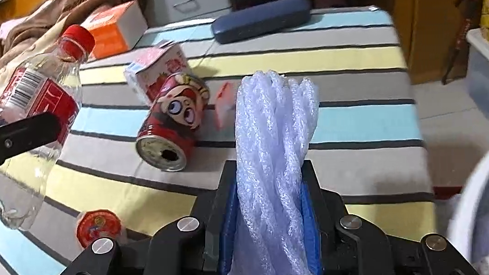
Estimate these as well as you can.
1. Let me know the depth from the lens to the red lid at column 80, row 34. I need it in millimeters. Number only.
180
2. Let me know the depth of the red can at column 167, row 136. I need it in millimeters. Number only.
215
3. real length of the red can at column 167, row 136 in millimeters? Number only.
93
